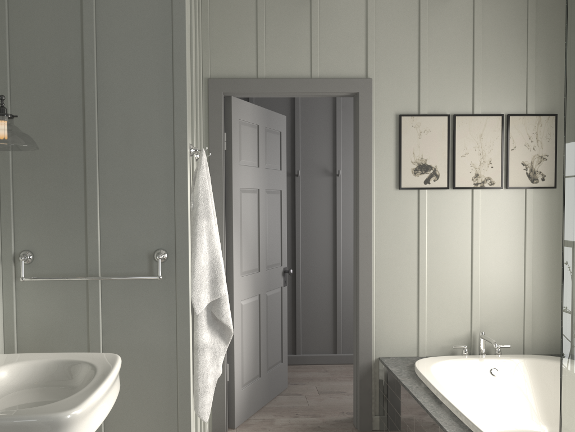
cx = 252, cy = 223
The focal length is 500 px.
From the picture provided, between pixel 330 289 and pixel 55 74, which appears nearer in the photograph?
pixel 55 74

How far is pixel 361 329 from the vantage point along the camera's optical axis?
10.1 feet

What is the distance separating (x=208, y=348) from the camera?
2219 mm

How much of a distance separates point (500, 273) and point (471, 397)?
80cm

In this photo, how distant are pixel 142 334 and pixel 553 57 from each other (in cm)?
296

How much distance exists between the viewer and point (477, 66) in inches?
121

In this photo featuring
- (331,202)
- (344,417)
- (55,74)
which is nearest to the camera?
(55,74)

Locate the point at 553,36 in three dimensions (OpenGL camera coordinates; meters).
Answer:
(1.87, 1.16, -3.08)

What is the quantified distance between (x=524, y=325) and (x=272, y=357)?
1.68 m

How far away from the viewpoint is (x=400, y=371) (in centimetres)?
286

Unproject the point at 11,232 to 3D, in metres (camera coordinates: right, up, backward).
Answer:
(-0.98, -0.04, -2.01)

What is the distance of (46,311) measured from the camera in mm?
2039

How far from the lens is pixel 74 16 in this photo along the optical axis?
200cm

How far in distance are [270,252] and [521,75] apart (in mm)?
1977

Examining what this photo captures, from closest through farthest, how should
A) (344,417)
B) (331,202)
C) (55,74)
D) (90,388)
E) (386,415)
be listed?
(90,388) < (55,74) < (386,415) < (344,417) < (331,202)

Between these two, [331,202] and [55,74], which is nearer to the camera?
[55,74]

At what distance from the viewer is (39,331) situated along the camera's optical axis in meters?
2.04

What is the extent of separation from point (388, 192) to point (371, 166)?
201mm

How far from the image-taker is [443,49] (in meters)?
3.07

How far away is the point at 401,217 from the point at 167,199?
5.46 feet

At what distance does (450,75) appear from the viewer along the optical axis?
121 inches

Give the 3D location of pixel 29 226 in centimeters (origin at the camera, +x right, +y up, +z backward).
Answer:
(-91, -1, -202)

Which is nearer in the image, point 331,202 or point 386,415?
point 386,415
